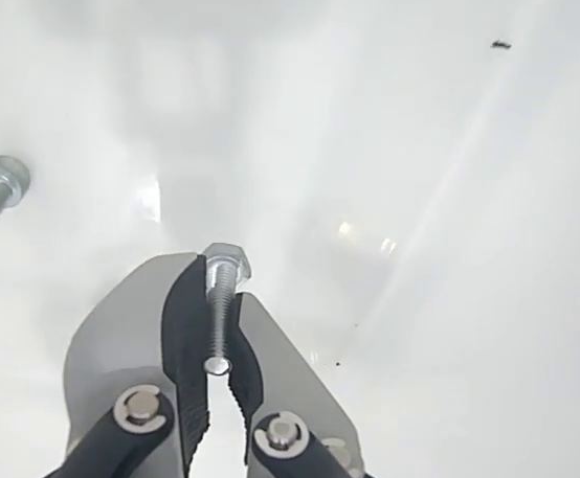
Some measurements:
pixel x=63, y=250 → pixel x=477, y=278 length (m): 0.132
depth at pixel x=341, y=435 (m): 0.091
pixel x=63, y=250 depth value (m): 0.147
